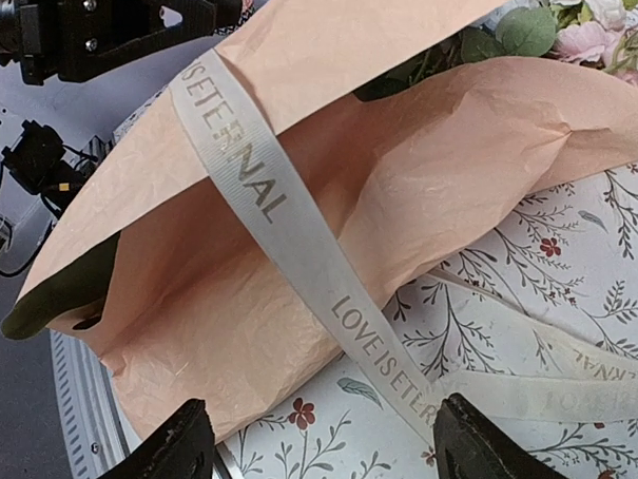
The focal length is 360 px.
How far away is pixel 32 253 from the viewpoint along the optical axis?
18.72 inches

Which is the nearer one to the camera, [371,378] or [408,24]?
[408,24]

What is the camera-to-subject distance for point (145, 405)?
0.652 feet

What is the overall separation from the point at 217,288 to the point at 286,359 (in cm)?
6.5

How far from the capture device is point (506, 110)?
158mm

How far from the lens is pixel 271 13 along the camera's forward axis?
0.12 m

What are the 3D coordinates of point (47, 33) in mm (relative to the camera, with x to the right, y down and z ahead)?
(-131, -99, 119)

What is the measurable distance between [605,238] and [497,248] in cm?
7.6

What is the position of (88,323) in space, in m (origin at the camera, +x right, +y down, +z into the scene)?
(-0.140, 0.051, 0.183)

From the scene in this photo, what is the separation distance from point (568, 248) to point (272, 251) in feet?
0.60

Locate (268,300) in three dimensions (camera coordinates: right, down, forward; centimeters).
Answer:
(-2.7, 3.3, 19.0)

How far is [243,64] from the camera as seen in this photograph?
11.8 cm

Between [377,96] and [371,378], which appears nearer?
[371,378]

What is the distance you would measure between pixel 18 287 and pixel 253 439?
0.52 m

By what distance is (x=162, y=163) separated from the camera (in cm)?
11.2

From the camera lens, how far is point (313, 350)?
0.17 m

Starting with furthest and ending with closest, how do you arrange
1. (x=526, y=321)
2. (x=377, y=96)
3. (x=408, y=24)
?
(x=377, y=96) > (x=526, y=321) > (x=408, y=24)

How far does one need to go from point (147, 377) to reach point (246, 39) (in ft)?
0.68

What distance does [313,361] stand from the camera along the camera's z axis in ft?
0.57

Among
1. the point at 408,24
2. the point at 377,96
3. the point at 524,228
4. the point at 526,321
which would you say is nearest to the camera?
the point at 408,24

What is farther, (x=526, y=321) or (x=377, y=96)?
(x=377, y=96)

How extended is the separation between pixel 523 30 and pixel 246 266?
9.49 inches

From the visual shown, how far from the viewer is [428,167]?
171 mm
